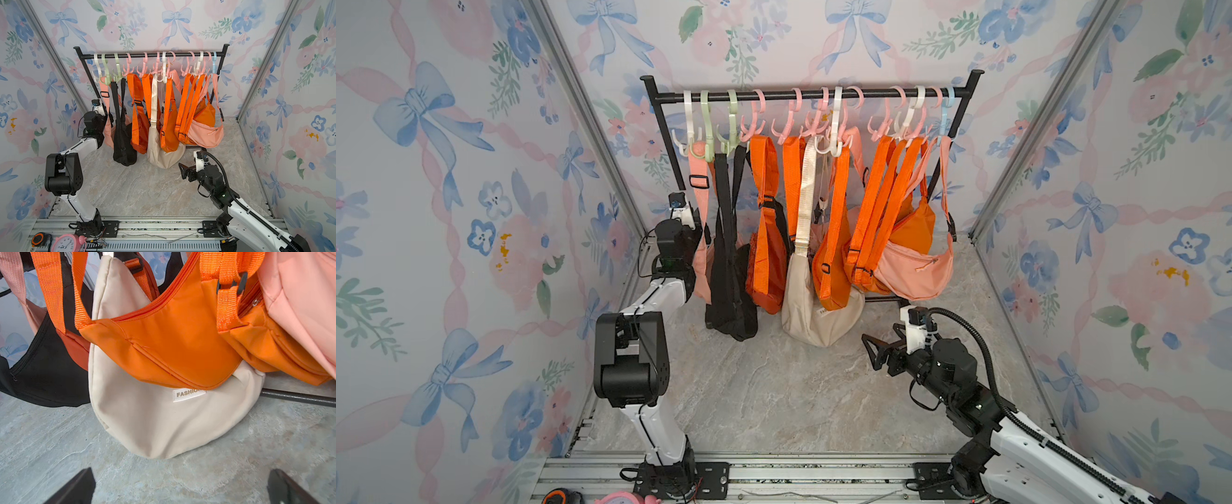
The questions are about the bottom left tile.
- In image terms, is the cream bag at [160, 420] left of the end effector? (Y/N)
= Y
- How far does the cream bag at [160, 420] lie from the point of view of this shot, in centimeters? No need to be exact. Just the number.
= 26
